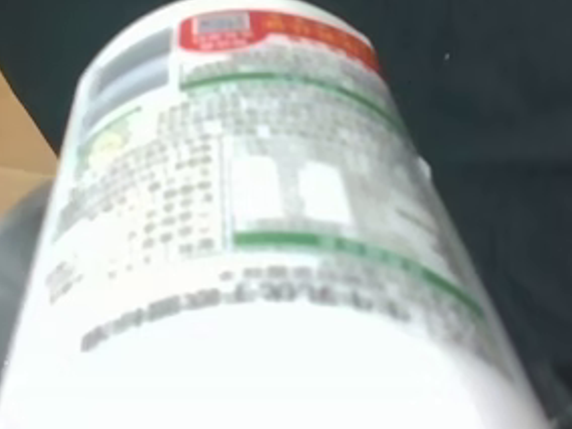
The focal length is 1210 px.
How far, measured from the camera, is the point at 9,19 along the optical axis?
50.4 cm

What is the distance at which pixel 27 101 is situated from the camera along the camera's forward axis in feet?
1.632

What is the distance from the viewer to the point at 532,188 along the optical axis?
0.421 metres

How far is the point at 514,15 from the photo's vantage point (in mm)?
427

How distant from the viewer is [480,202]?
1.400ft

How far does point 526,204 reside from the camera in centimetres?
42.1

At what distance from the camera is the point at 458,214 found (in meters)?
0.429

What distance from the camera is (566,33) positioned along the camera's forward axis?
421mm

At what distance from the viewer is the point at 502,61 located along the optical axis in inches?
16.83
